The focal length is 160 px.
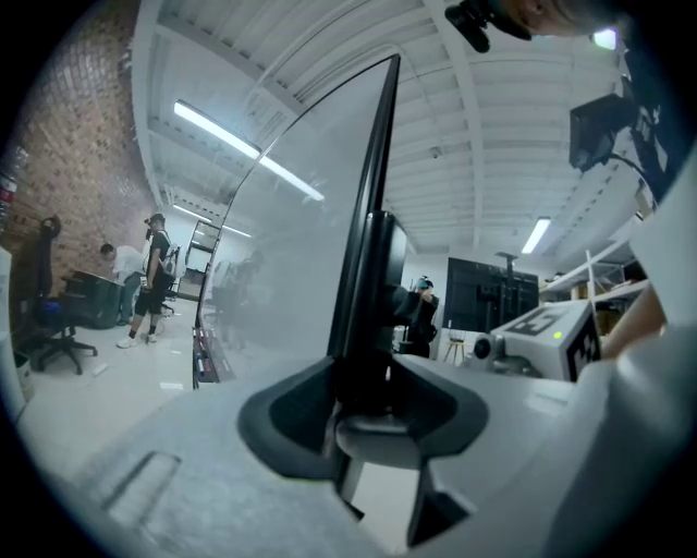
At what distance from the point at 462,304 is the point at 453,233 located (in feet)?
7.343

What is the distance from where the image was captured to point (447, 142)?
122.6 cm

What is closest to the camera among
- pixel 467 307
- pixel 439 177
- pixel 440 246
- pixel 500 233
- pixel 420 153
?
pixel 467 307

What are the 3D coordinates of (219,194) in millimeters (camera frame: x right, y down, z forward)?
(-2854, -1807, 2743)

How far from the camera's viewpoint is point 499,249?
2.659m

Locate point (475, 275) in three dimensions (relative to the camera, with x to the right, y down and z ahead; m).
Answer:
(1.118, -0.026, 1.279)

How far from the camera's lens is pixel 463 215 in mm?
2276

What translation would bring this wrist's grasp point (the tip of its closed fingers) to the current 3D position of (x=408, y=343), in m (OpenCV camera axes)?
(0.734, 0.801, 1.869)

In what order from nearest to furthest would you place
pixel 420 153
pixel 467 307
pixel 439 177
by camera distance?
pixel 467 307
pixel 420 153
pixel 439 177

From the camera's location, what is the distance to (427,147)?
53.91 inches

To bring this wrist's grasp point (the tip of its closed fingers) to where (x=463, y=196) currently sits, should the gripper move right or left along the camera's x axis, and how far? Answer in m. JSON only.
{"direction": "right", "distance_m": 1.550}

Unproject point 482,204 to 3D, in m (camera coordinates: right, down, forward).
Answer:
(1.905, -1.073, 1.886)

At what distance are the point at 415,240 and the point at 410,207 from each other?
3.982 ft

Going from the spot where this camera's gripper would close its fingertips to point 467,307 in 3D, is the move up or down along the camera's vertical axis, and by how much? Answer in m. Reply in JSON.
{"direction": "down", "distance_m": 0.204}

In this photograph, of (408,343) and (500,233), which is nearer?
(408,343)

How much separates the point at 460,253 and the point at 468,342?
5.926 feet

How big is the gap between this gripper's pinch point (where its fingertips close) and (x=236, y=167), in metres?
3.096

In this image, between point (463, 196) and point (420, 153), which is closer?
point (420, 153)

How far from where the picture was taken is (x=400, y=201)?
2383 millimetres

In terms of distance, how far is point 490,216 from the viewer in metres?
2.052

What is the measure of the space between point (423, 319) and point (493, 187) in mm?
1965

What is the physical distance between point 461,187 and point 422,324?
187.2 cm

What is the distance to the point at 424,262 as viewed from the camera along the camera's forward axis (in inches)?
139.72

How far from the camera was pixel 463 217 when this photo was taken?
91.61 inches

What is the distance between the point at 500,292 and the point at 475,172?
1.271m

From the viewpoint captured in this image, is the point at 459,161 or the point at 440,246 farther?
the point at 440,246

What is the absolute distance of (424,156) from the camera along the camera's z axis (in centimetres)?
149.4
